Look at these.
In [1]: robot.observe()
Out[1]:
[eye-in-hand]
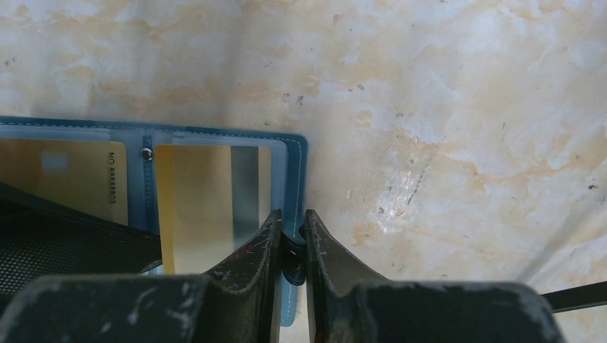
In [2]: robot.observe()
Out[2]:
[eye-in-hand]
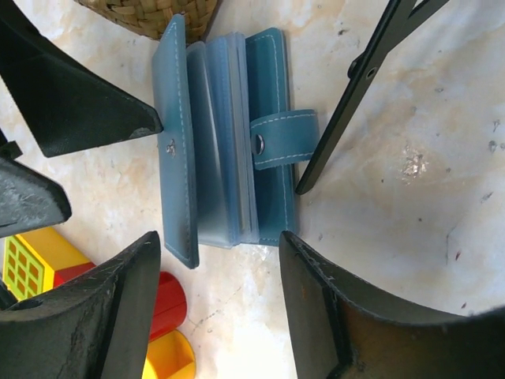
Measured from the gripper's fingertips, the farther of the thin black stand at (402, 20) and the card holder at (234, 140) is the thin black stand.
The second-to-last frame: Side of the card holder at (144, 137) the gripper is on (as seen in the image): right
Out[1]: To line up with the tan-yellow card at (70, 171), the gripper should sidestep left.
